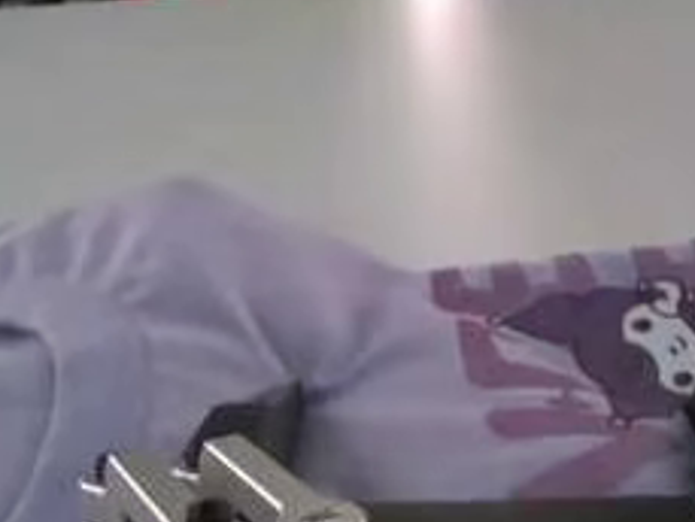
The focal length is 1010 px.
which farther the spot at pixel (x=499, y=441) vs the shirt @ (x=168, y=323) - the shirt @ (x=168, y=323)
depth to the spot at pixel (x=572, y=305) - 25.1 cm
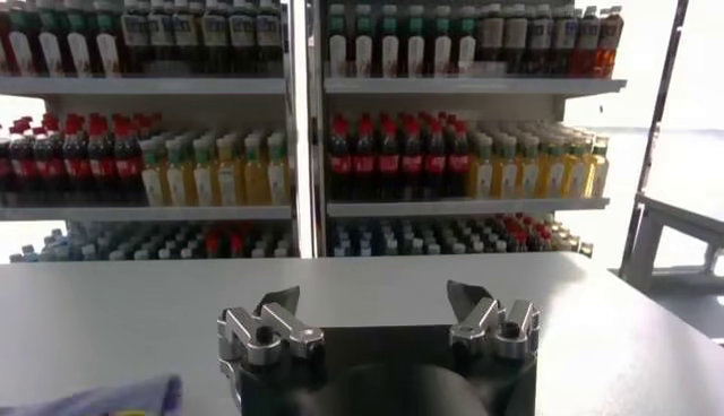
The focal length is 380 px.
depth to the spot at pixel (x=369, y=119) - 125.3 cm
